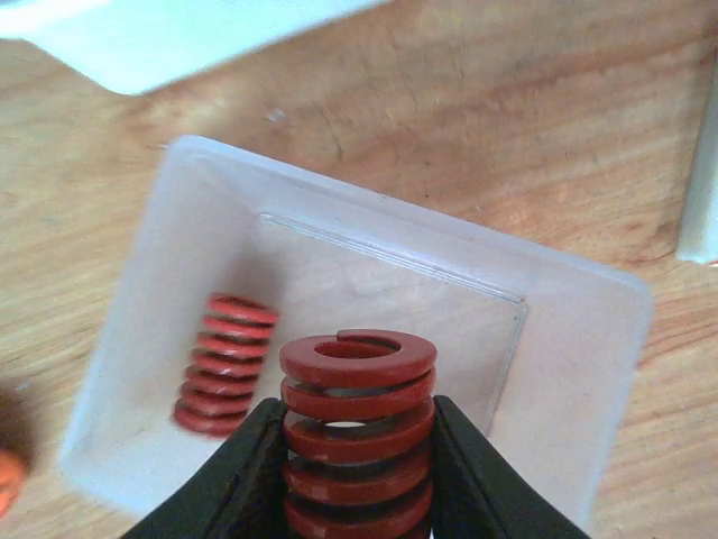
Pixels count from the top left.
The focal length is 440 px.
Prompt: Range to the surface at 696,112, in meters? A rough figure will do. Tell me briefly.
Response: The camera sees the surface at 696,112 at a depth of 0.19 m.

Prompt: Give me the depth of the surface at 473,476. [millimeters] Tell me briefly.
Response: The z-distance from the camera to the surface at 473,476 is 60 mm.

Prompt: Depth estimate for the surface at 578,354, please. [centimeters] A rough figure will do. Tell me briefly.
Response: The distance from the camera to the surface at 578,354 is 14 cm.

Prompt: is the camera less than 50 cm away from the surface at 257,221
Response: Yep

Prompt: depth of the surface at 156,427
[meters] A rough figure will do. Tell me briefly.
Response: The distance between the lens and the surface at 156,427 is 0.15 m.

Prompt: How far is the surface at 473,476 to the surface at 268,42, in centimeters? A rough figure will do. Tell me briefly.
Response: From the surface at 473,476 to the surface at 268,42 it is 20 cm.

